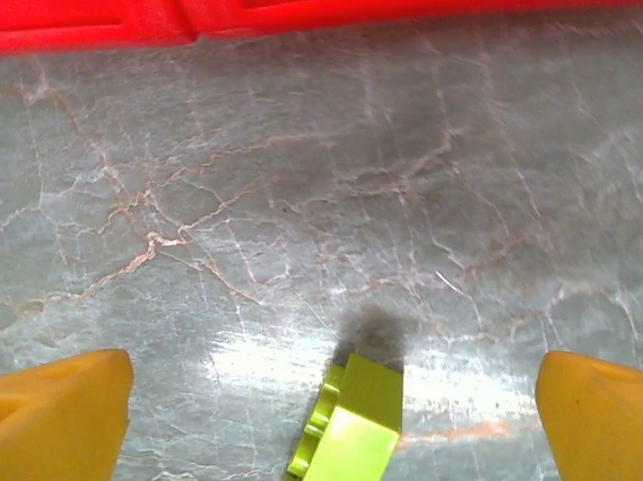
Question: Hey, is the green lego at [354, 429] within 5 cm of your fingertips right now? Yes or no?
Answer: yes

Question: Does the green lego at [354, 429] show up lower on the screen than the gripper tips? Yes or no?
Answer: yes

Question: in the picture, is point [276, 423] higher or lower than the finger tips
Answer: lower

